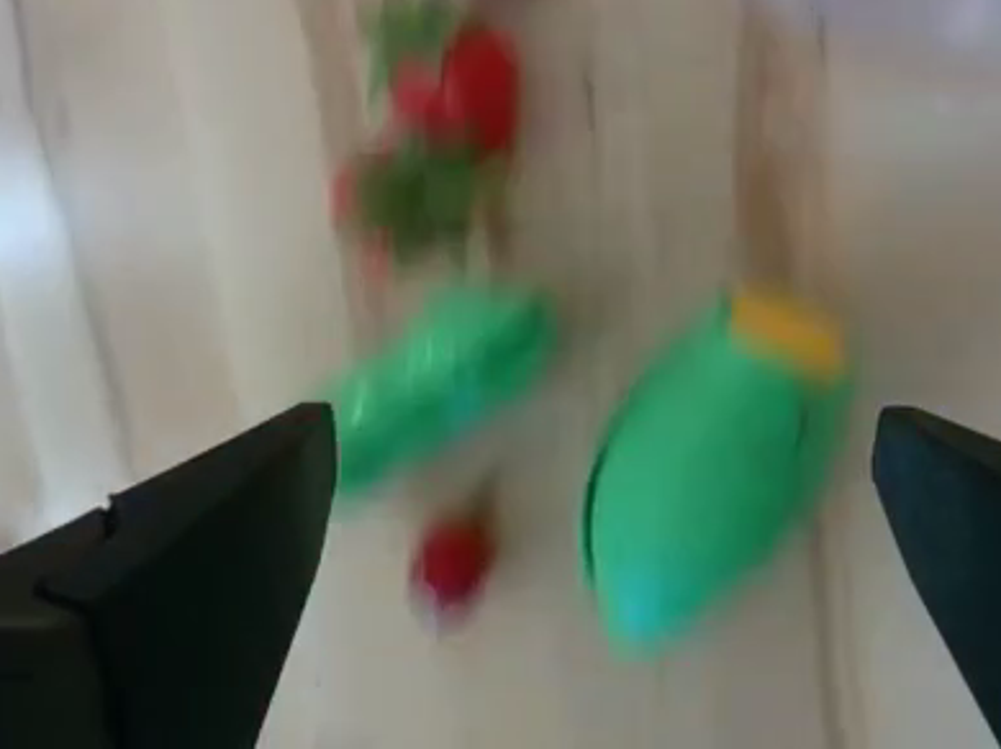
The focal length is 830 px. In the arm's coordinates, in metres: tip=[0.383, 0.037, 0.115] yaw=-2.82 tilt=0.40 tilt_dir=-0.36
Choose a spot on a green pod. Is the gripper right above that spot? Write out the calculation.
Green pod: at (727, 424)
Where the gripper would land: (682, 357)
Offset right in the image ≈ 0.010 m
Offset up in the image ≈ -0.012 m
Image right, in the arm's axes = (cos(yaw), sin(yaw)) = (cos(-2.82), sin(-2.82)) = (-0.949, -0.316)
Image up, in the arm's axes = (-sin(yaw), cos(yaw)) = (0.316, -0.949)
Move = offset right · image right + offset up · image up = 0.010 · (-0.949, -0.316) + (-0.012) · (0.316, -0.949) = (-0.013, 0.008) m
New position = tip + move = (0.383, 0.037) + (-0.013, 0.008) = (0.370, 0.045) m
Length of the move = √((-0.013)² + 0.008²) = 0.015 m
Lined up (within 0.02 m)? 0.015 < 0.02, so yes
